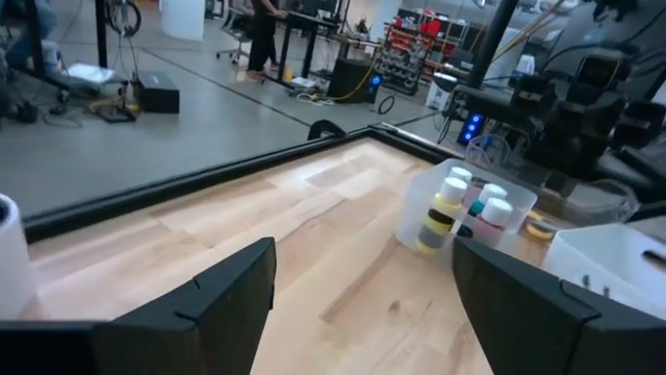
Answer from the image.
larger camera distance the point at (125, 16) or the point at (364, 140)	The point at (125, 16).
depth reading for the point at (366, 89)	5.07 m.
3D dist the point at (112, 183) to the point at (125, 16)	1.88 m.
